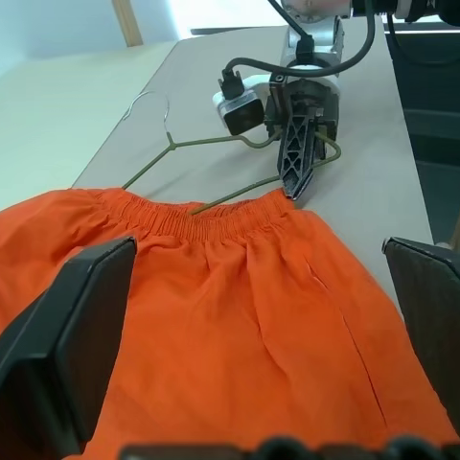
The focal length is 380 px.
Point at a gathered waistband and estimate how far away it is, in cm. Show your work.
Pixel: (223, 220)
Opposite edges: (112, 214), (282, 214)
Size in pixels = 282 - 112 = 170 px
True size ≈ 16.3 cm
Distance = focal length * true size / size in pixels = 380 * 16.3 / 170 = 36.4 cm
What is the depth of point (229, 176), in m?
0.434
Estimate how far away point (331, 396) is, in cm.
23.2
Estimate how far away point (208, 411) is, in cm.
24.7
